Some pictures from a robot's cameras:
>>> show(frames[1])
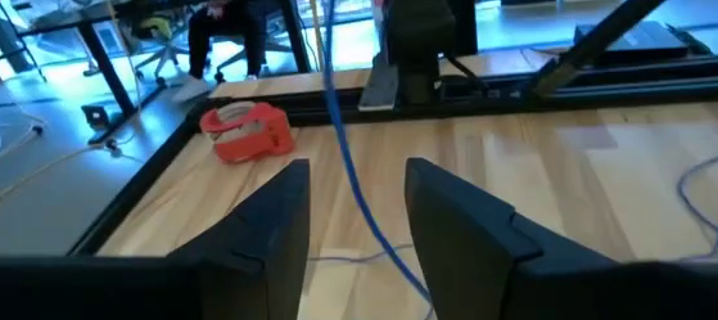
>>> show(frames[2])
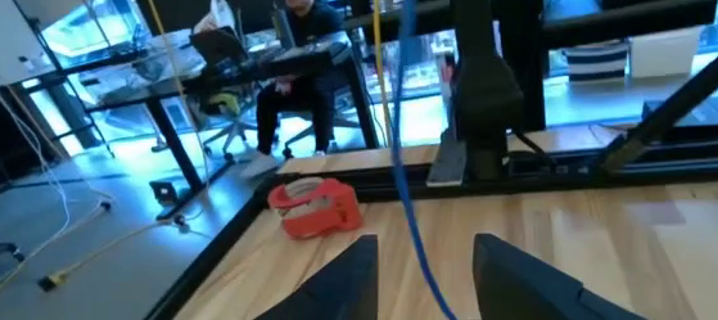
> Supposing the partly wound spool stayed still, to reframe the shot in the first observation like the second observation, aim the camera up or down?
up
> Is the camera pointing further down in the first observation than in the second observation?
yes
